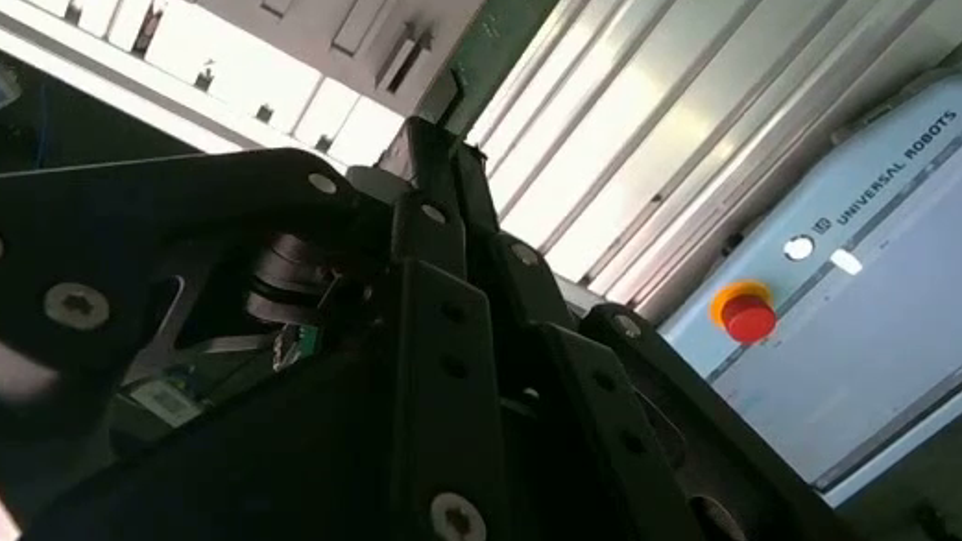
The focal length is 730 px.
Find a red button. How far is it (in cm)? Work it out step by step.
Pixel: (748, 316)
Edges: (726, 329), (771, 307)
Size in pixels = √((771 − 726)² + (329 − 307)²) = 50 px
Real size ≈ 2.8 cm
Depth = focal length × real size / size in pixels = 730 × 2.8 / 50 = 40.9 cm
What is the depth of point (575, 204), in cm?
46.6
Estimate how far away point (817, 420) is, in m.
0.512
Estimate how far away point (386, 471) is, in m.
0.067
